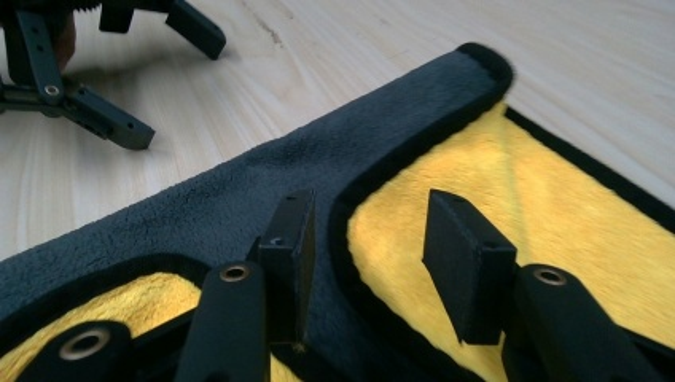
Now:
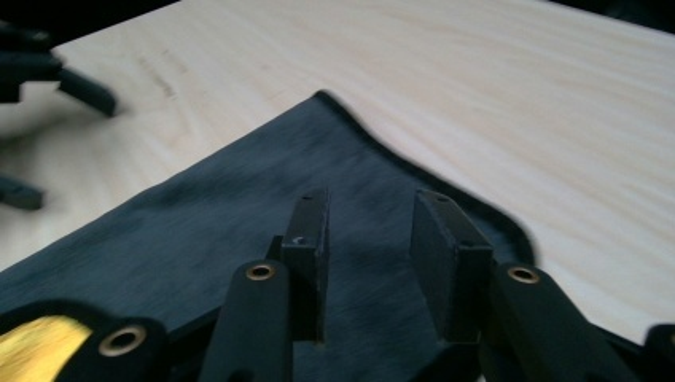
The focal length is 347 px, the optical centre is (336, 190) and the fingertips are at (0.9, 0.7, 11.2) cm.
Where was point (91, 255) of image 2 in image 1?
[208, 208]
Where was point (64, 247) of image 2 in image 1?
[177, 196]
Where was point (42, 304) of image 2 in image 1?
[157, 258]
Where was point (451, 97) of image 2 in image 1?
[621, 78]
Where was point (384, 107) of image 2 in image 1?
[535, 82]
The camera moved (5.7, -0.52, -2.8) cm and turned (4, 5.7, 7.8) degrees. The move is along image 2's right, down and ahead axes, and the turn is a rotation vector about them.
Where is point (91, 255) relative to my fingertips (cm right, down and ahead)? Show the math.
In image 1: (208, 208)
Lens distortion: small
With the camera's turn undone = (208, 208) rotated by (-4, -5.7, -7.8) degrees = (172, 254)
Parallax in x = 172 - 91 = 81 px
Pixels from centre = 172 - 336 = -164 px
Depth = (focal length * move right - pixels from centre * move ahead) / parallax = (347 * 5.7 - (-164) * (-2.8)) / 81 = (1977.9 - 459.2) / 81 = 1518.7 / 81 = 18.7 cm
Right of the camera = (x - centre x) * depth / focal length = (91 - 336) * 18.7 / 347 = -13.2 cm
Down from the camera = (y - centre y) * depth / focal length = (255 - 190) * 18.7 / 347 = 3.5 cm
Offset = (right, down, depth) - fingertips = (-13.2, 3.5, 18.7) - (0.9, 0.7, 11.2) = (-14.1, 2.8, 7.5) cm
Is that point where the fingertips would close? no
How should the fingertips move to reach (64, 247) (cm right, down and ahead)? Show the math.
In image 1: (177, 196)
Lens distortion: small
With the camera's turn undone = (177, 196) rotated by (-4, -5.7, -7.8) degrees = (136, 247)
Parallax in x = 136 - 64 = 72 px
Pixels from centre = 136 - 336 = -200 px
Depth = (focal length * move right - pixels from centre * move ahead) / parallax = (347 * 5.7 - (-200) * (-2.8)) / 72 = (1977.9 - 560) / 72 = 1417.9 / 72 = 19.7 cm
Right of the camera: about -15.6 cm
Down from the camera: about 3.3 cm
Offset = (right, down, depth) - fingertips = (-15.6, 3.3, 19.7) - (0.9, 0.7, 11.2) = (-16.5, 2.6, 8.5) cm
Is that point where the fingertips would close? no
